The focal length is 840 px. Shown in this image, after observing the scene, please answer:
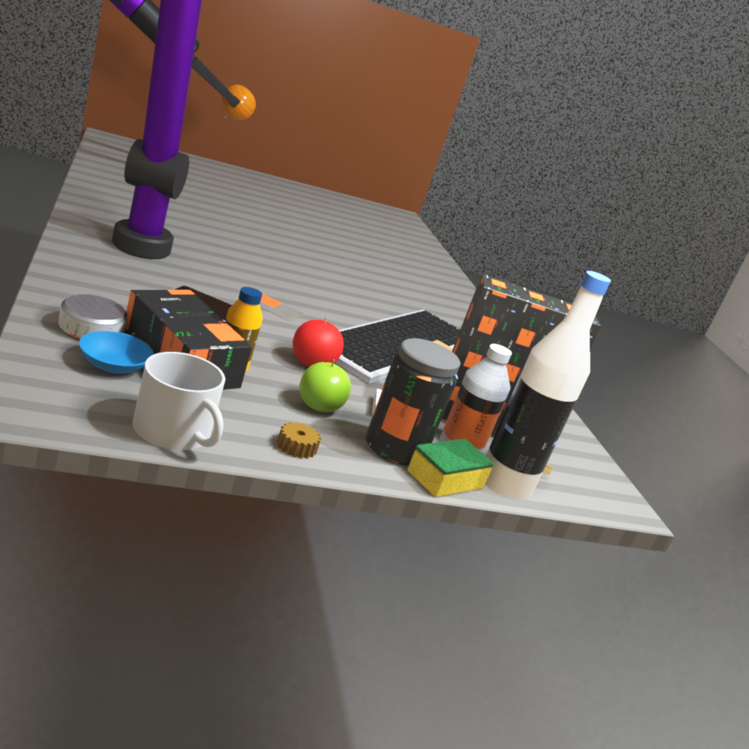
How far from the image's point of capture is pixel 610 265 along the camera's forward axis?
4715 mm

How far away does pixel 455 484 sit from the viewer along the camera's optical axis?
1032 mm

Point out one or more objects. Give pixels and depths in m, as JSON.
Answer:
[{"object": "mug", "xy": [178, 407], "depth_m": 0.916}, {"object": "bowl", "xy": [115, 351], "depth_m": 1.087}]

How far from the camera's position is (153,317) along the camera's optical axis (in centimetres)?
108.8

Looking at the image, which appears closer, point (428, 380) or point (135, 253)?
point (428, 380)

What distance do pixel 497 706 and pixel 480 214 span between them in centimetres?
316.8

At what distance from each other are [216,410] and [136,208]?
62.3 centimetres

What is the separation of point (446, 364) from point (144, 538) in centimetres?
110.3

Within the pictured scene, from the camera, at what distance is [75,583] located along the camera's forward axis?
66.17 inches

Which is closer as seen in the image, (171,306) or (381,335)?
(171,306)

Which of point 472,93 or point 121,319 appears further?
point 472,93

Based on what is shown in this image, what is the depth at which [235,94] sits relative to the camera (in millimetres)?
1754

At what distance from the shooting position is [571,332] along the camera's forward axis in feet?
3.29

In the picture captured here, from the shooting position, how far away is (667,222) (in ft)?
15.21

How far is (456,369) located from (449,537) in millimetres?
1298

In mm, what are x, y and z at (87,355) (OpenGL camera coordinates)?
(-350, 23, -1021)

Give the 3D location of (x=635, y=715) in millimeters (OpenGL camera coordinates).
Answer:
(577, -754, -1849)

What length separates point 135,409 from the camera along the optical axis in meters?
0.95
